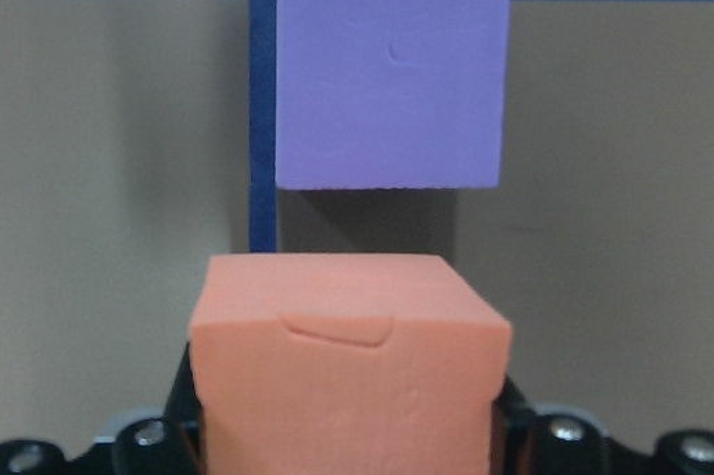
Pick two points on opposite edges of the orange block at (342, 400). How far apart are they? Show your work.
Actual size ≈ 5.6 cm
Endpoints: (201, 400), (491, 400)
Apparent size = 491 - 201 = 290 px
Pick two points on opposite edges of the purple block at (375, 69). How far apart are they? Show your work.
Actual size ≈ 5.8 cm
Endpoints: (277, 68), (504, 71)
Apparent size = √((504 - 277)² + (71 - 68)²) = 227 px
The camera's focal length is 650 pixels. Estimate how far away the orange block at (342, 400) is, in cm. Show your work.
Distance = focal length · actual size / apparent size = 650 · 5.6 / 290 = 12.6 cm
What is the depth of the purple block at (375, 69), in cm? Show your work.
Distance = focal length · actual size / apparent size = 650 · 5.8 / 227 = 16.6 cm
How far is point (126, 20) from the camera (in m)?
0.222
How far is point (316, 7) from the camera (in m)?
0.162
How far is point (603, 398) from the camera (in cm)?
24.7
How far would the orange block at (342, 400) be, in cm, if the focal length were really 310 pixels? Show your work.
Distance = focal length · actual size / apparent size = 310 · 5.6 / 290 = 6.0 cm
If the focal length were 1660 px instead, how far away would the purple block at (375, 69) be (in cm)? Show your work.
Distance = focal length · actual size / apparent size = 1660 · 5.8 / 227 = 42.4 cm
